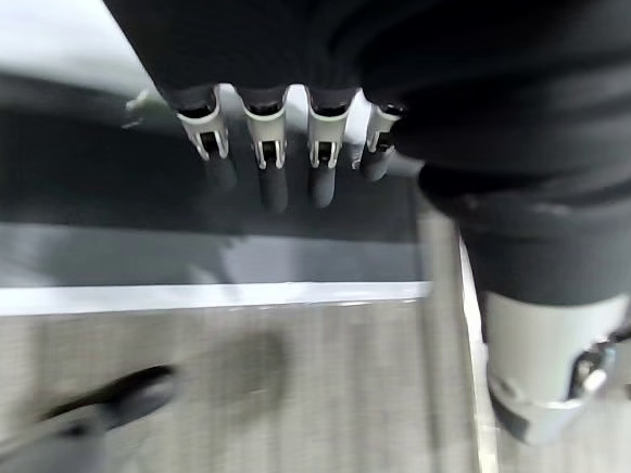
Question: Let me know the depth of pixel (x=188, y=384). Answer in a sentence.
Answer: Along the camera's viewing axis, pixel (x=188, y=384) is 55.9 cm out.

Question: How much extra depth does pixel (x=453, y=406) have over pixel (x=566, y=419)? Answer in a sentence.
Answer: The additional distance from the camera to pixel (x=453, y=406), beyond pixel (x=566, y=419), is 69.1 cm.

Question: What's the camera's distance to pixel (x=13, y=1)? Answer in a sentence.
Answer: Looking through the camera, pixel (x=13, y=1) is about 15.3 cm away.

Question: Say whether pixel (x=138, y=316) sits closer to the lens than pixel (x=323, y=138) does. (yes/no)
Answer: no

Question: How far away from the viewer does pixel (x=174, y=331) sit? Answer in a sentence.
Answer: The distance between the lens and pixel (x=174, y=331) is 56.4 cm.

Question: How far is pixel (x=566, y=419) away from pixel (x=323, y=138)? Answer in a sentence.
Answer: The distance from pixel (x=566, y=419) to pixel (x=323, y=138) is 14.6 cm.

